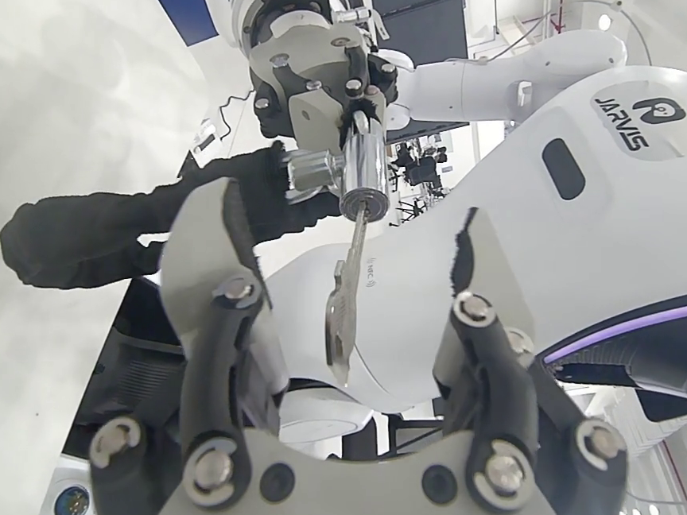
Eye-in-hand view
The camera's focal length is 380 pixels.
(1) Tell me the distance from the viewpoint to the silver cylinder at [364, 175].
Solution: 0.142 metres
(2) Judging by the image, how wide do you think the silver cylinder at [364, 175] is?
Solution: 0.016 metres
